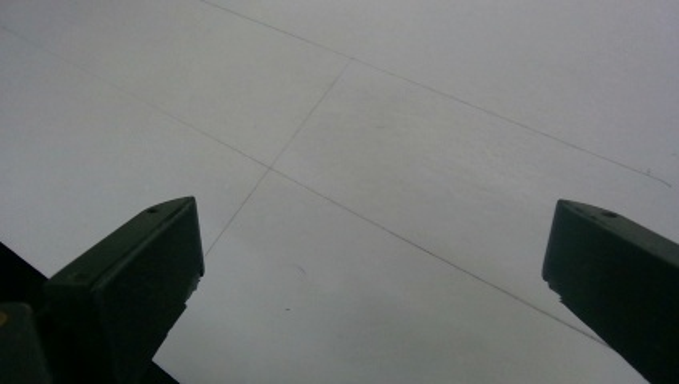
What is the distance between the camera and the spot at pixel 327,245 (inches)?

Looks like 7.0 inches.

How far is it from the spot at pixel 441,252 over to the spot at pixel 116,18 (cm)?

Just about 28.2 centimetres.

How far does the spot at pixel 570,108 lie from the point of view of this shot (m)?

It's roughly 0.202 metres from the lens.

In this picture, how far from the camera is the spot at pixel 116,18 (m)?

It's about 0.258 metres away.

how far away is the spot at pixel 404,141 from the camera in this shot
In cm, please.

It's roughly 20.0 centimetres from the lens.

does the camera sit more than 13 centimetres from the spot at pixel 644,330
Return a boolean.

false

